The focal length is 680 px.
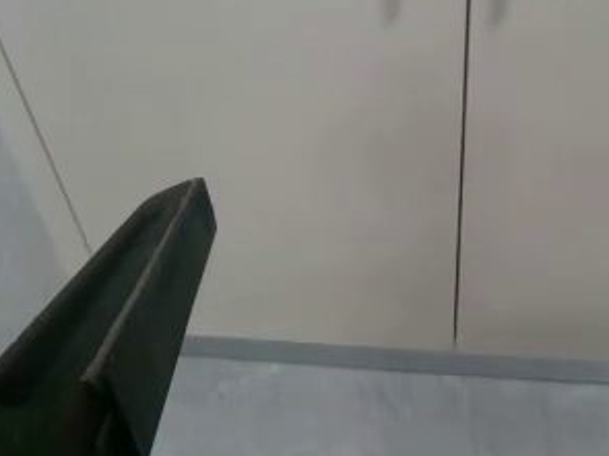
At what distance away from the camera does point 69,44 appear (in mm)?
596

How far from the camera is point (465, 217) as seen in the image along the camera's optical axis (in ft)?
2.022

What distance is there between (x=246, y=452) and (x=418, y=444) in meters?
0.206

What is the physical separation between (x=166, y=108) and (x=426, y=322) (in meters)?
0.348

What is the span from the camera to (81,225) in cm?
73.9

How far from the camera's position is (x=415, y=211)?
2.055 ft

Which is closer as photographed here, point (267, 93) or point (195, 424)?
point (267, 93)

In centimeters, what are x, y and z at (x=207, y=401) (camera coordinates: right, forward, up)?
(-12.1, 87.9, -22.3)

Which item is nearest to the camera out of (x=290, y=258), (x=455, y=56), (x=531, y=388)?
(x=455, y=56)

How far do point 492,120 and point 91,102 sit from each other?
1.167 ft

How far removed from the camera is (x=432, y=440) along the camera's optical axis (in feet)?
2.586

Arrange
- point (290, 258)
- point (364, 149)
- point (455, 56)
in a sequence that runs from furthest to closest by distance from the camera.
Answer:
point (290, 258), point (364, 149), point (455, 56)

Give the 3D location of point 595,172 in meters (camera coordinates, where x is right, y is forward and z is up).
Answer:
(0.253, 0.550, 0.048)

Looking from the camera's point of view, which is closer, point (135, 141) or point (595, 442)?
point (135, 141)

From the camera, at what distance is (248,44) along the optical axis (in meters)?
0.553

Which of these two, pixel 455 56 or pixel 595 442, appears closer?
pixel 455 56

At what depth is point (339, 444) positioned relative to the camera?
2.637 feet

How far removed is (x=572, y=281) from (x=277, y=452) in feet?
1.336

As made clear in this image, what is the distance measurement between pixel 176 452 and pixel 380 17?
0.574m

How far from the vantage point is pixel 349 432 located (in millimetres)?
814

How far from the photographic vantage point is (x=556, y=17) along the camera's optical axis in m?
0.474

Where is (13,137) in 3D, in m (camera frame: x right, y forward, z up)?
(-0.273, 0.679, 0.086)

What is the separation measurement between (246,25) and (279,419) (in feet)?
1.645
